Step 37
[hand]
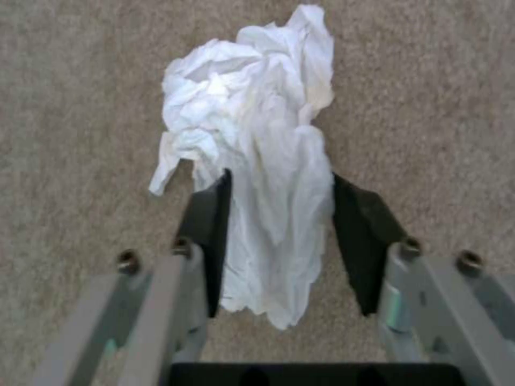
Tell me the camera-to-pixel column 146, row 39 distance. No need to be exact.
roughly 148mm

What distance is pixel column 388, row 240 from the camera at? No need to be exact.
roughly 79mm

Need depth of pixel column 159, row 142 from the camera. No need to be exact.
roughly 148mm

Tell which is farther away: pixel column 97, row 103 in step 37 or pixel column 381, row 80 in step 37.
pixel column 97, row 103 in step 37

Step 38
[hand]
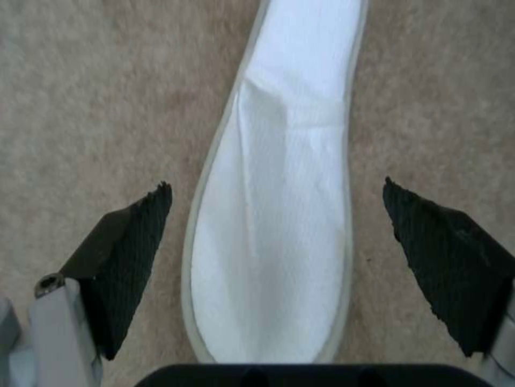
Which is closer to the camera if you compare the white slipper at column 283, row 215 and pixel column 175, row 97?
the white slipper at column 283, row 215

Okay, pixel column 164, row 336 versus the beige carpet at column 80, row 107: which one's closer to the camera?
pixel column 164, row 336

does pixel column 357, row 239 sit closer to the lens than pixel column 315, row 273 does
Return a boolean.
false

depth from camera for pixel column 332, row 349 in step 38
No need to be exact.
roughly 155mm

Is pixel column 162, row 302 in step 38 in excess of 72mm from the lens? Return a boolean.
true

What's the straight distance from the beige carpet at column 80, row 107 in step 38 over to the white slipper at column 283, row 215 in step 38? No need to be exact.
roughly 182mm

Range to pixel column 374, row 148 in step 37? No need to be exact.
roughly 129mm

